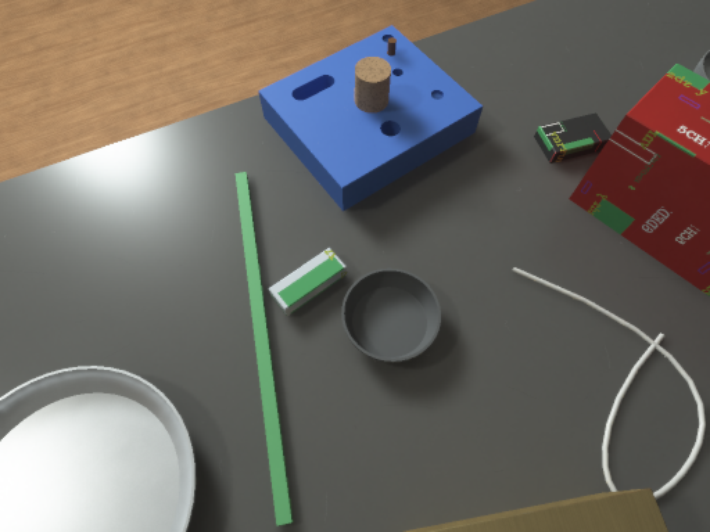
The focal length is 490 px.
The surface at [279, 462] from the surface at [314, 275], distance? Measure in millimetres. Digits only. 121
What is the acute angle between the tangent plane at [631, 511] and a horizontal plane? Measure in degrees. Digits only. 0
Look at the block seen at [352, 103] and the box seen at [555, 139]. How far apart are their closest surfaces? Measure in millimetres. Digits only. 49
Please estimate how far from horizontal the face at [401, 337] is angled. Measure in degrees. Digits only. 0
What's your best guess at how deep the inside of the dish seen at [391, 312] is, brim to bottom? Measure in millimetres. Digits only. 15
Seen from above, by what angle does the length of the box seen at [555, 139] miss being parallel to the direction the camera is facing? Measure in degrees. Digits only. 73
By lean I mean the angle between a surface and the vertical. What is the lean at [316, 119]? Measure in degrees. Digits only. 90
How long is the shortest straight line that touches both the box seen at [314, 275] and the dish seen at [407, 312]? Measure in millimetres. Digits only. 15
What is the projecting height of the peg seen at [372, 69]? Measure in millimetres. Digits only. 31
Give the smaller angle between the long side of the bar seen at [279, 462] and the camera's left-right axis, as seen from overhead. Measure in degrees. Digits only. 78
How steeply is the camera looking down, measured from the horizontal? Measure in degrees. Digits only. 63
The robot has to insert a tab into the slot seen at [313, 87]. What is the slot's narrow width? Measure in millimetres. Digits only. 15
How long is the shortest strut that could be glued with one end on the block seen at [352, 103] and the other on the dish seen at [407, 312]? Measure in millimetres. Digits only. 64
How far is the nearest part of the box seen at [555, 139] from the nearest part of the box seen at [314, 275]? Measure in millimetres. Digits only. 192
